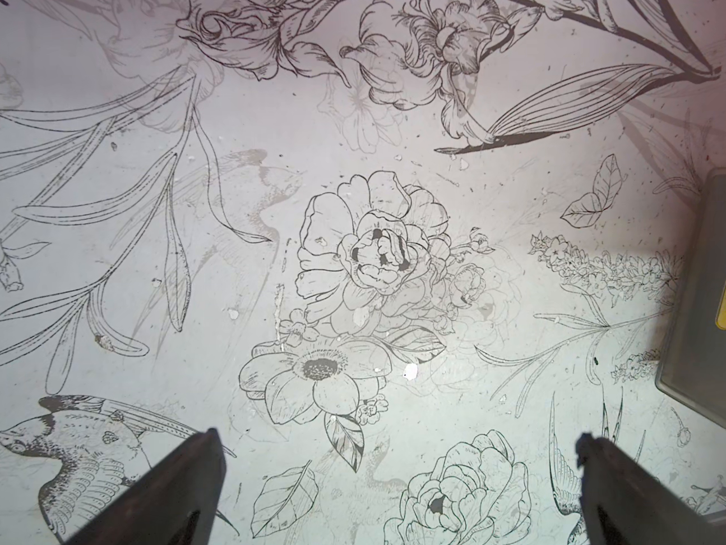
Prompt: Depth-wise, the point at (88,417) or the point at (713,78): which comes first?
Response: point at (88,417)

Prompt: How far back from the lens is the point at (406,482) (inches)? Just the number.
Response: 11.7

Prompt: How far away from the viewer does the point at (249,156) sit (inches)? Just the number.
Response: 8.8

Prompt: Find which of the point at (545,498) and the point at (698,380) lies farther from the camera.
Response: point at (545,498)

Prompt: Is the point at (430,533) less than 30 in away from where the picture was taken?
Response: yes

